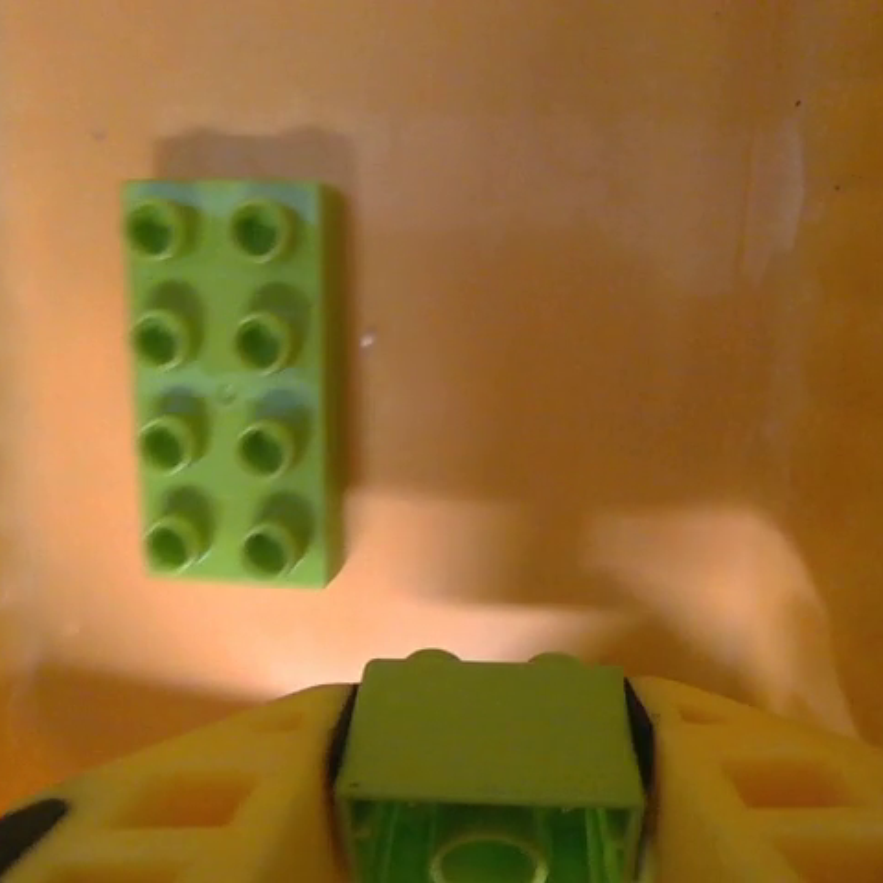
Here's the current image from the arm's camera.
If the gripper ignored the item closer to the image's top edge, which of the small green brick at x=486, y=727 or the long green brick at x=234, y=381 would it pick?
the small green brick
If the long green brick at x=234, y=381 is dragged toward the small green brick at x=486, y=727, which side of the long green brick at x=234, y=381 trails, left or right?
left
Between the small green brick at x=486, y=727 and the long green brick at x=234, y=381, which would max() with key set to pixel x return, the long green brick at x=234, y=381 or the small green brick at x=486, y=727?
the small green brick
